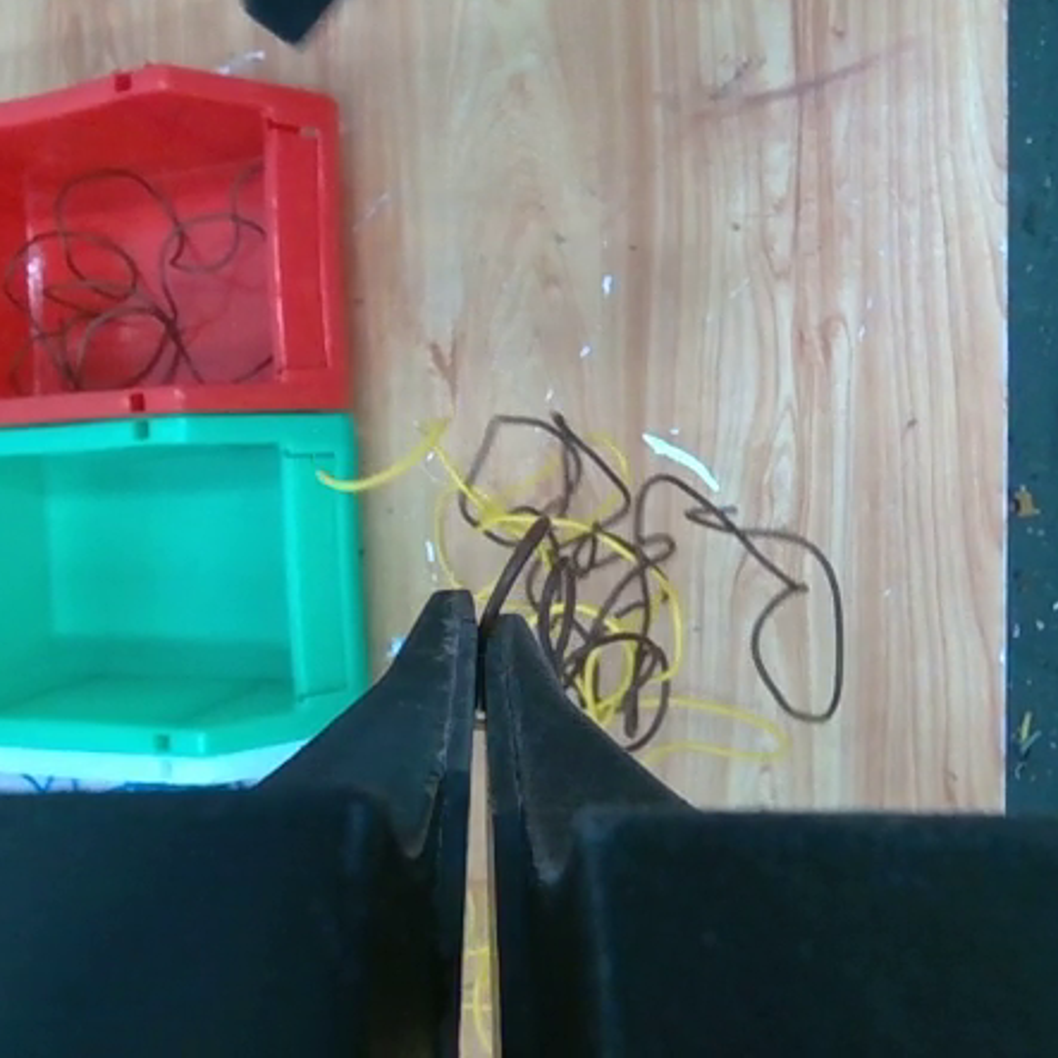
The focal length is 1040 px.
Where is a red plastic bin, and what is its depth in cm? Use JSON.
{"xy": [106, 232], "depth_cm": 45.4}
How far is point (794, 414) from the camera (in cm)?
37.0
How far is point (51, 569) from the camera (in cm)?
47.4
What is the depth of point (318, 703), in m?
0.387
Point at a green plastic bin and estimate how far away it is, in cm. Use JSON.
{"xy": [127, 569], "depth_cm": 46.3}
